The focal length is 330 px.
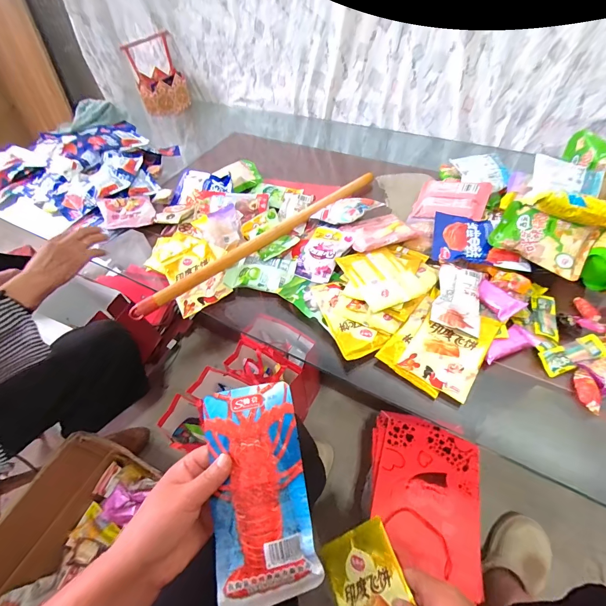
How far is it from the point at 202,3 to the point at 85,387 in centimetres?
114.0

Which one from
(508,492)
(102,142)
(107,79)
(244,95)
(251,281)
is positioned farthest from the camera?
(107,79)

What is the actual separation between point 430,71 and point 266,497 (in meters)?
1.005

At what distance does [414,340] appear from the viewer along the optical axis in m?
0.526

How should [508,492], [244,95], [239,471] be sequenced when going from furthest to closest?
[244,95] > [508,492] > [239,471]

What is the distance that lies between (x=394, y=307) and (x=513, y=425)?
0.698m

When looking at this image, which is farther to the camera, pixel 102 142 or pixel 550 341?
pixel 102 142

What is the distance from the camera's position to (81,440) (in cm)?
67.1

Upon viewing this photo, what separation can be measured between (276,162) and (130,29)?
25.70 inches

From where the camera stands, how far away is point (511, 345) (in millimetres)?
503

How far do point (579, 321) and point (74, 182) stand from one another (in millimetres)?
1174

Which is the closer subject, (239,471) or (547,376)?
(239,471)

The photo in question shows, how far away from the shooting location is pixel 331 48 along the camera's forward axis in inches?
35.76

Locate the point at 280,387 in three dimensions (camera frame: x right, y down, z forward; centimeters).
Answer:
(-2.6, 9.7, 38.2)

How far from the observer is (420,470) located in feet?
2.208

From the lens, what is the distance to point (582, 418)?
842 millimetres

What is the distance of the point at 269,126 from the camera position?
1.193 m

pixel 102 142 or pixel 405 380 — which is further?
pixel 102 142

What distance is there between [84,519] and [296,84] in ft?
4.243

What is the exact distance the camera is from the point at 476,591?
54.6 cm

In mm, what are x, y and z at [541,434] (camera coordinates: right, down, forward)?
(650, 357, 904)

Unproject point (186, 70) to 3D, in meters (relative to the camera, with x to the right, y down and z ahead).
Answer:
(-0.410, -0.820, 1.170)

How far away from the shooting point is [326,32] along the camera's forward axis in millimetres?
886
